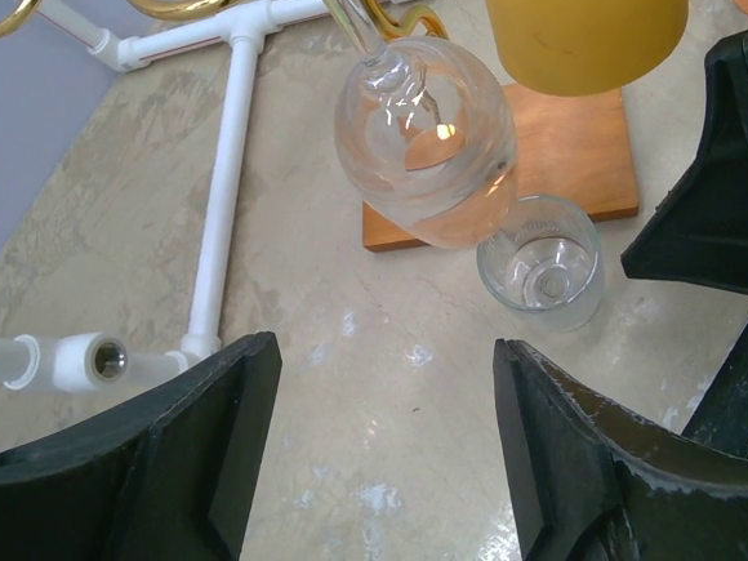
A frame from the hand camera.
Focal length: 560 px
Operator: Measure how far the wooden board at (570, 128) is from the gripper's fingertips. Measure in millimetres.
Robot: About 320 mm
